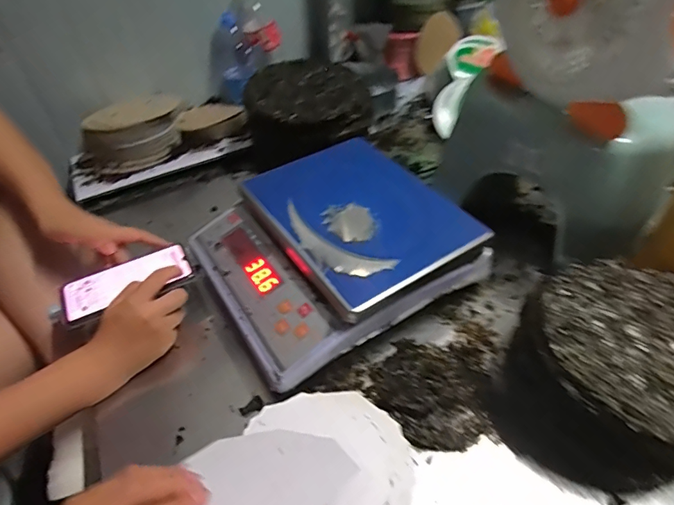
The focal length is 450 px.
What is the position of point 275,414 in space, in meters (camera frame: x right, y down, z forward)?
(-0.063, 0.166, 0.458)

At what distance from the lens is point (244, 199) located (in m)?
0.631

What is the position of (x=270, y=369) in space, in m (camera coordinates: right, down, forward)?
(-0.073, 0.128, 0.490)

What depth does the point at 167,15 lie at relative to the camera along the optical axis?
92.3 centimetres

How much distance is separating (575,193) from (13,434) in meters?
0.695

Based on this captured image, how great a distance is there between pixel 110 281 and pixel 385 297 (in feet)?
1.170

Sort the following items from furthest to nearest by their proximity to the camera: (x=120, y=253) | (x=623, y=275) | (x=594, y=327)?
1. (x=120, y=253)
2. (x=623, y=275)
3. (x=594, y=327)

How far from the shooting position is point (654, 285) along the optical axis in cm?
47.9

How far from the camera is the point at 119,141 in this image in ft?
2.568

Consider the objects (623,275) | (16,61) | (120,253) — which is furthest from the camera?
(16,61)

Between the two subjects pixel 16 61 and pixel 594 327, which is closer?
pixel 594 327

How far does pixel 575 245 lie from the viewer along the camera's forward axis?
1.901 ft

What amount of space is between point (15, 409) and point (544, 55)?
2.349 feet

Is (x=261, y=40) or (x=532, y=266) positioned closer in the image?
(x=532, y=266)

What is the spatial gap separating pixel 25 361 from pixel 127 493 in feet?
1.630

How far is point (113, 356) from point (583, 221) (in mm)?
588

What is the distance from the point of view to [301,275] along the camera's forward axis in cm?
53.9

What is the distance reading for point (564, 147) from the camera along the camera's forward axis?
542mm

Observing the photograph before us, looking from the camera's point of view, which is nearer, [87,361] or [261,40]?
[87,361]

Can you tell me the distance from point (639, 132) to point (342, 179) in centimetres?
35.9

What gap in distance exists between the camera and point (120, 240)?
0.606 meters

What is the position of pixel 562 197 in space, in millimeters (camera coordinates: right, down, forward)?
(286, -70, 567)

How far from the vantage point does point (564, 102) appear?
53.1cm
